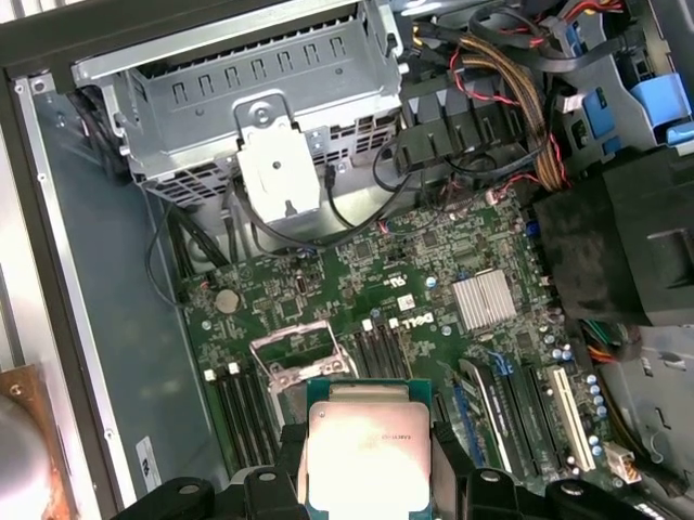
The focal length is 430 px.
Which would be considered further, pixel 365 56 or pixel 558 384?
pixel 558 384

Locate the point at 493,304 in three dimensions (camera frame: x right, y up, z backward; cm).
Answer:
(12.4, -3.4, -35.8)

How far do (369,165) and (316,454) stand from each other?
288 millimetres

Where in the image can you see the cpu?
[365, 446]

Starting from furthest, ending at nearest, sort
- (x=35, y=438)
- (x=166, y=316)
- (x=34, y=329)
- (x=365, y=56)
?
(x=34, y=329) → (x=35, y=438) → (x=166, y=316) → (x=365, y=56)

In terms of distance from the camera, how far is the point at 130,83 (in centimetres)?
26.6

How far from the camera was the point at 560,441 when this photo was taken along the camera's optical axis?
356mm

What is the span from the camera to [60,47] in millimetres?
229

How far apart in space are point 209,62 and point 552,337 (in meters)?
0.344

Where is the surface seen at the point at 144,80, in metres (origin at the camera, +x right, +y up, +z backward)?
(-0.136, 0.125, -0.290)

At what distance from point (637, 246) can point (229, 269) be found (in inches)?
11.66

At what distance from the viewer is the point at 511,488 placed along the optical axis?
10.1 centimetres

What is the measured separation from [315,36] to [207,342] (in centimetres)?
25.5

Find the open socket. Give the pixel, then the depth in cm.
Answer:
(295, 349), 36.6 cm

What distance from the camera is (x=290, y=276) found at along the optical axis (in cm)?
37.0

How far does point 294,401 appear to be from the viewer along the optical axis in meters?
0.360

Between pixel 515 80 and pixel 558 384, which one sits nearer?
pixel 515 80

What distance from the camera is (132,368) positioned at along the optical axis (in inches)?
10.47

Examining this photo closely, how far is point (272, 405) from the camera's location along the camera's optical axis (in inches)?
14.24
